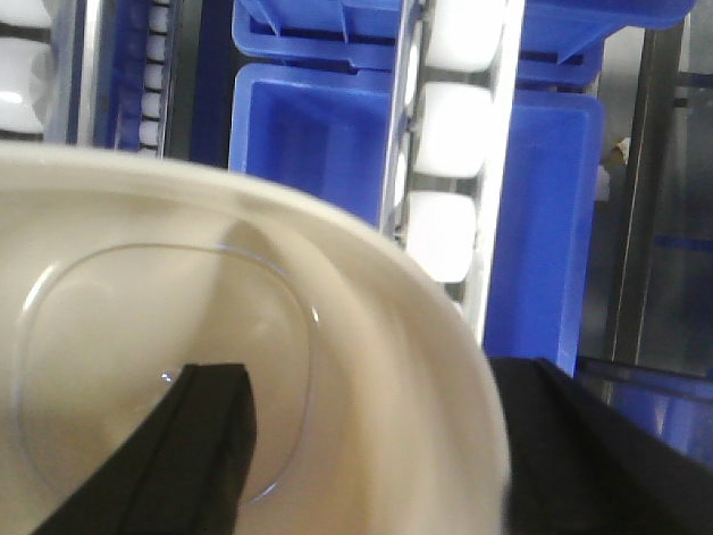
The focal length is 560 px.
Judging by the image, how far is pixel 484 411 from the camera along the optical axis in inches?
3.72

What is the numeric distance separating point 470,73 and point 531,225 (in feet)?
1.540

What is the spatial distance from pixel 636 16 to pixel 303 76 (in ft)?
0.964

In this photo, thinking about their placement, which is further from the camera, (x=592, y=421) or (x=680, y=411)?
(x=680, y=411)

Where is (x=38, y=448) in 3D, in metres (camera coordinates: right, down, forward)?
(-0.086, 0.049, 0.154)

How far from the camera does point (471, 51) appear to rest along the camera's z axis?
0.609 feet

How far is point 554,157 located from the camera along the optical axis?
58.3 centimetres

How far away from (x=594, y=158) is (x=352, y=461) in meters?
0.468

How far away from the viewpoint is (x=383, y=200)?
208 mm

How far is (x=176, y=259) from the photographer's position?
16.0 centimetres

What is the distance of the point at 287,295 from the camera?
0.540ft

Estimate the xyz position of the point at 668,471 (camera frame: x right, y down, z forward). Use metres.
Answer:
(0.042, 0.027, 0.077)

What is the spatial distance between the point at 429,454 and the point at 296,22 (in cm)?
49.3

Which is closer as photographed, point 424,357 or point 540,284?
point 424,357

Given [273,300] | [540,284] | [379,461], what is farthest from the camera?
[540,284]

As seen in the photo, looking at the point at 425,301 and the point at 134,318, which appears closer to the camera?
the point at 425,301

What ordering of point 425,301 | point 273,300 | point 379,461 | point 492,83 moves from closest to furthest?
point 425,301 < point 379,461 < point 273,300 < point 492,83

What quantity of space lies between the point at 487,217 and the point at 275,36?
1.400ft

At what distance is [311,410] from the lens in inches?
6.55

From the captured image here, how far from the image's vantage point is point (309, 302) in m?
0.162

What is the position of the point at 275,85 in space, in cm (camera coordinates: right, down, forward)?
(-8.1, -18.1, 55.3)

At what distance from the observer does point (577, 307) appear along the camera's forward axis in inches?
21.24
